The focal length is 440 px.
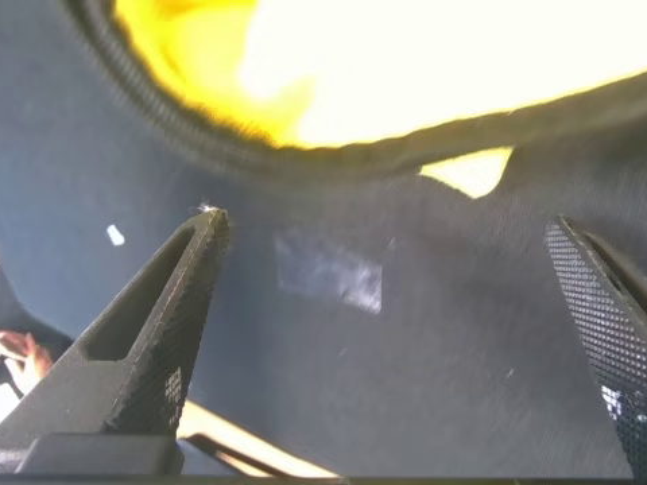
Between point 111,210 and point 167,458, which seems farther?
point 111,210

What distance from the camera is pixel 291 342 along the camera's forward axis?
238 mm

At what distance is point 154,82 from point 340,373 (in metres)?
0.17

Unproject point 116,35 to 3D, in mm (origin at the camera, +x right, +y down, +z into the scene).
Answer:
(-106, -106, 233)

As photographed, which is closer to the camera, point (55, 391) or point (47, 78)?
point (55, 391)

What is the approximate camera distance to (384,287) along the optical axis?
18.6cm

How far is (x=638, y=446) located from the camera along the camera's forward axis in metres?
0.08

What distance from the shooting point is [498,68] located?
128mm

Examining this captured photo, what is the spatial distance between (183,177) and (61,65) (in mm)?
113

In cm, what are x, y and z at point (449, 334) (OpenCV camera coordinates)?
(5.1, 3.8, 17.4)

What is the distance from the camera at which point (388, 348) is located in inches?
7.76

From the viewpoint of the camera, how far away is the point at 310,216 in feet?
0.65

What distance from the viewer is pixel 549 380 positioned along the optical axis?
6.04 inches

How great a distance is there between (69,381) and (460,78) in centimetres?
12.9

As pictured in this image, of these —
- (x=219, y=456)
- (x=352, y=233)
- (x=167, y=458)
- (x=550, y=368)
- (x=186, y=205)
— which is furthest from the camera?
(x=219, y=456)

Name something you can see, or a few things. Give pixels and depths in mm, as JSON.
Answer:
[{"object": "yellow towel", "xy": [468, 54], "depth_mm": 131}]

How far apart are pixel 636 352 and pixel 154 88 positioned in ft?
0.76

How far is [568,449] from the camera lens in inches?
6.21
